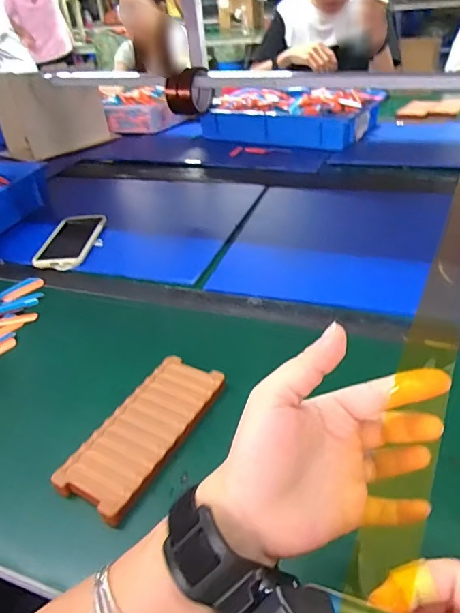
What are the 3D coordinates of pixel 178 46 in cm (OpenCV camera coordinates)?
(-19.4, -98.6, 175.1)

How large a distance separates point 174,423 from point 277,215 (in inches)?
20.42

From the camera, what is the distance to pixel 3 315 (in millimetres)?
642

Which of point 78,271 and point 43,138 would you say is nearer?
point 78,271

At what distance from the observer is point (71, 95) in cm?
125.7

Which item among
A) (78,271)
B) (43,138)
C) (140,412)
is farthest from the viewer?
(43,138)

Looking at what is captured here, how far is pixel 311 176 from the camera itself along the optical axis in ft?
3.310

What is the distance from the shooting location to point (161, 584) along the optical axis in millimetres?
239

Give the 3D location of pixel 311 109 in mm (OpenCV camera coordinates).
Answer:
(214, -520, 1216)

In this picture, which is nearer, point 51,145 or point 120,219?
point 51,145

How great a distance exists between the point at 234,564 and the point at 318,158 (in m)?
0.985

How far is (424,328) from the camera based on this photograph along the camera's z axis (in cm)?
52.3

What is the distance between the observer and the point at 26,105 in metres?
1.217

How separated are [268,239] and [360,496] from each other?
573 mm

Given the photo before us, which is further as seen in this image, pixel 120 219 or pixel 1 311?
pixel 120 219

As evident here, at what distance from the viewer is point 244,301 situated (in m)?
0.613

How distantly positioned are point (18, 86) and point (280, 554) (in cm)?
131.1

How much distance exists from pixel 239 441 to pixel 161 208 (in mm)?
1543

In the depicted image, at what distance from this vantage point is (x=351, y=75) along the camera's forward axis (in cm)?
147.1

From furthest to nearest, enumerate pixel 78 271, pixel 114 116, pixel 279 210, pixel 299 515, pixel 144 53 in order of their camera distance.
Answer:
pixel 144 53 → pixel 114 116 → pixel 279 210 → pixel 78 271 → pixel 299 515

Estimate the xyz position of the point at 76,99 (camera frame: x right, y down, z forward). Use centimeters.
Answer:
(-42.2, -57.1, 127.2)

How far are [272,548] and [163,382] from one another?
0.274m

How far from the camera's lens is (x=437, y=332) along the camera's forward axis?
1.697ft
